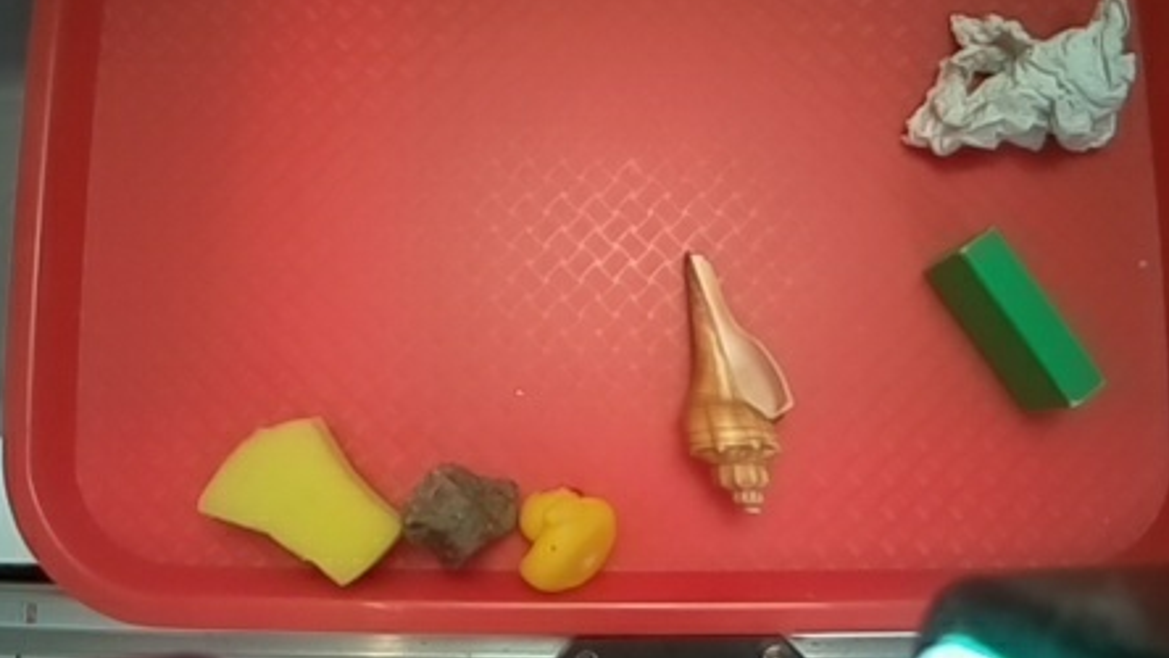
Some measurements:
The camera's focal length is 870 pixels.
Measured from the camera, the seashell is 10.4 inches away.
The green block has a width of 1.2 inches.
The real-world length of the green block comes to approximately 2.3 inches.
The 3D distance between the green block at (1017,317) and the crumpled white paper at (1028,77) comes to 3.0 inches.
